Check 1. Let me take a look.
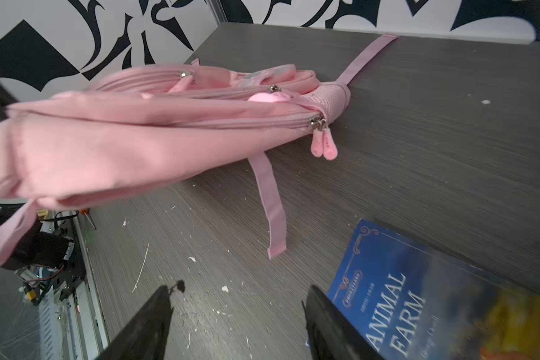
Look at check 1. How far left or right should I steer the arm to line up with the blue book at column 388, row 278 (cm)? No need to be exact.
16 cm right
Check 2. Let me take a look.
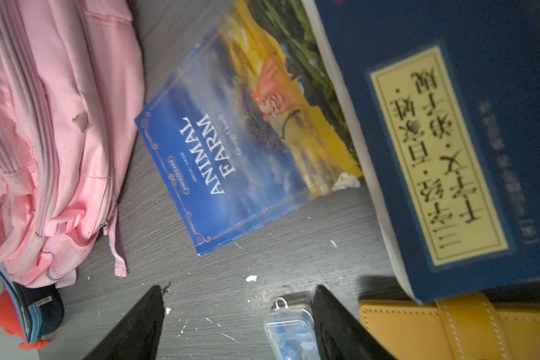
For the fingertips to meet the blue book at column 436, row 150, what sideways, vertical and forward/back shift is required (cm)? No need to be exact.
9 cm right, 5 cm up and 3 cm forward
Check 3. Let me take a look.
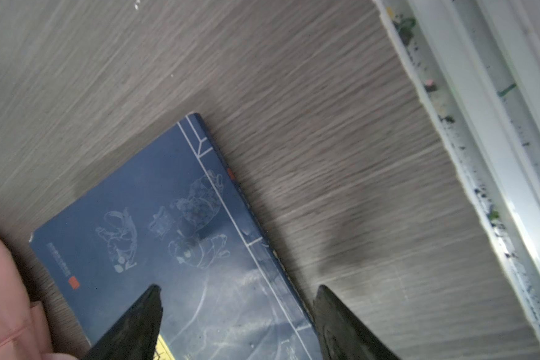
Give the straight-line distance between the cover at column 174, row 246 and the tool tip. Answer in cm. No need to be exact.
about 4 cm
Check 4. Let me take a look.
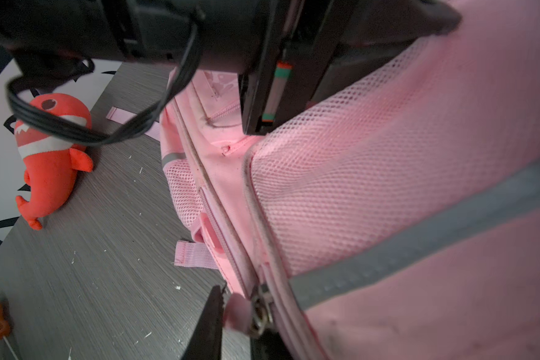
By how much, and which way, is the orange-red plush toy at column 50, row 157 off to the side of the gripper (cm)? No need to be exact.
29 cm left
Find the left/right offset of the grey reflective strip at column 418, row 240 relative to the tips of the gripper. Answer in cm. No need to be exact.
6 cm right
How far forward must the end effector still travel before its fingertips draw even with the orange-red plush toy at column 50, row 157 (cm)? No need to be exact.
about 24 cm
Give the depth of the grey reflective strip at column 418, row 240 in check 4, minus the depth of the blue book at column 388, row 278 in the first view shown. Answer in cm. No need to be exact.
-15 cm
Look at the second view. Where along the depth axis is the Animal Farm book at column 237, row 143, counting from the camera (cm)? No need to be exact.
about 17 cm
